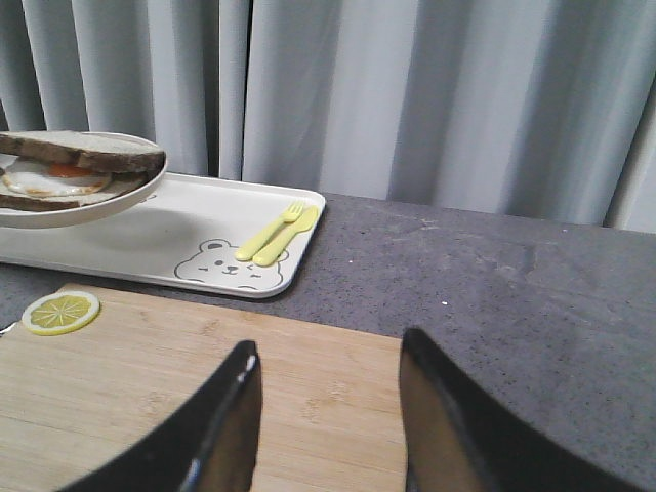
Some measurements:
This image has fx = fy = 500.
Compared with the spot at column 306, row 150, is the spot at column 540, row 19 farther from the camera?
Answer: no
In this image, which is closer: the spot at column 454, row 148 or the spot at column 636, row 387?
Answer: Pretty sure it's the spot at column 636, row 387.
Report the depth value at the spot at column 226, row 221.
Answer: It's about 64.1 centimetres away.
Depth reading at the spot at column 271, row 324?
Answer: Looks like 44.0 centimetres.
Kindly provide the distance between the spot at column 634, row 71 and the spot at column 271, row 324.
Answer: Approximately 54.5 centimetres.
